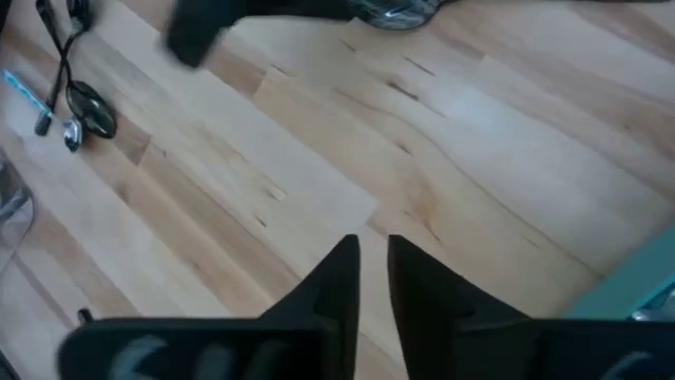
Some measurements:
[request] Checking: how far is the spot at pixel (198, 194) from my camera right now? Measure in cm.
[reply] Somewhere near 33.4 cm.
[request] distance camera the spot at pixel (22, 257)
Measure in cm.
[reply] Approximately 44.3 cm.
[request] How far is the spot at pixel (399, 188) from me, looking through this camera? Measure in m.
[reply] 0.264 m, roughly.
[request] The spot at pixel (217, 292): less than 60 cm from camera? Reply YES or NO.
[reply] YES.
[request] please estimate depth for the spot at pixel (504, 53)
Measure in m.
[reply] It's about 0.234 m away.
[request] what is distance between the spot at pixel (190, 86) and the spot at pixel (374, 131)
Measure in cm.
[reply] About 19.4 cm, straight-line.
